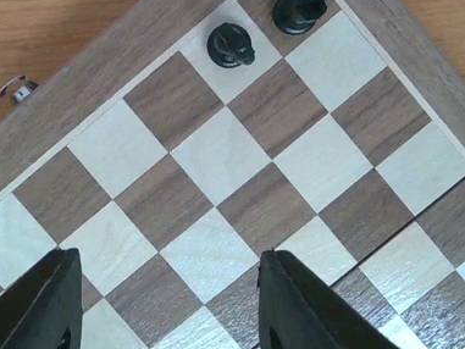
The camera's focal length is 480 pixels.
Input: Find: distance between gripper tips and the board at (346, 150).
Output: Around 12.6 cm, I'd say.
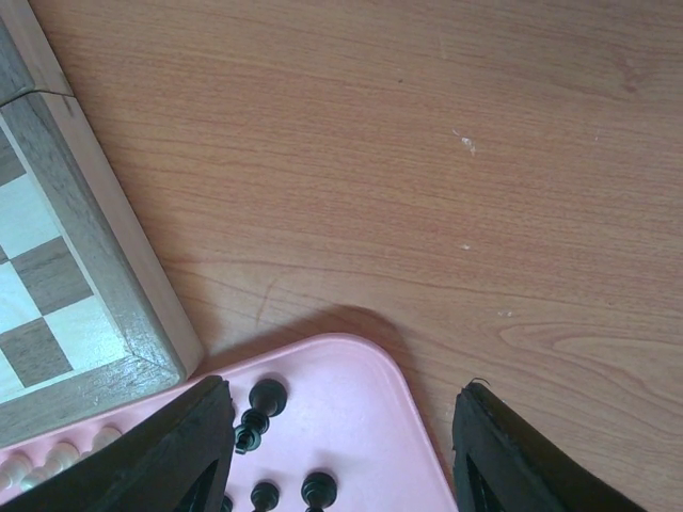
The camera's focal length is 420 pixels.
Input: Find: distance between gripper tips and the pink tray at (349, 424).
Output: Around 13.5 cm, I'd say.
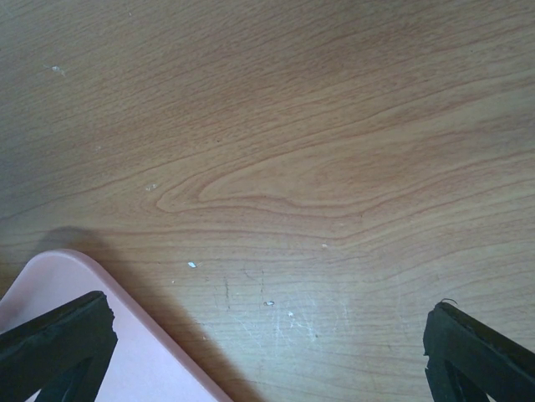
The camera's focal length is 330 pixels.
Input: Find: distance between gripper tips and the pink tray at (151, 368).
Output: Around 15.0 cm, I'd say.
